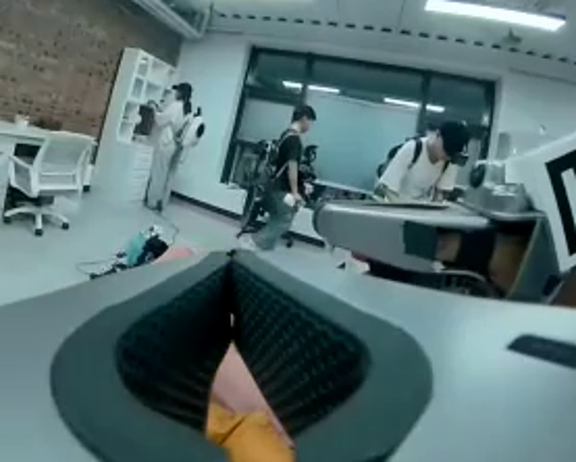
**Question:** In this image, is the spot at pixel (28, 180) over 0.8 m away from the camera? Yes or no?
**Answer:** yes

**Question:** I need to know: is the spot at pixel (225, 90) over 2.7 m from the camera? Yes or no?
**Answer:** yes

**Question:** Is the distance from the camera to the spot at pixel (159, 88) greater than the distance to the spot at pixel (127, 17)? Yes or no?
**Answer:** yes

